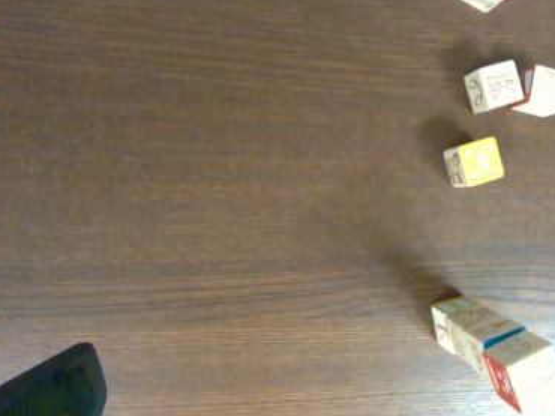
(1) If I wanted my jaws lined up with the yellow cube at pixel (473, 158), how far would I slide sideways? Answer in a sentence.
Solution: For the fingers to line up with the yellow cube at pixel (473, 158), the hand should shift 0.092m to the right.
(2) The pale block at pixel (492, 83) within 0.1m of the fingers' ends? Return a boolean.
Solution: False
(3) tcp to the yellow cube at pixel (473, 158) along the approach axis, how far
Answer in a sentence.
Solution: The axial distance from the jaws to the yellow cube at pixel (473, 158) is 0.261m.
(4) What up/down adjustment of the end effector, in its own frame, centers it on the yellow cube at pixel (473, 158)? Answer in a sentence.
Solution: The up/down offset of the yellow cube at pixel (473, 158) from the tool axis, in the gripper's own frame, is 0.061m down.
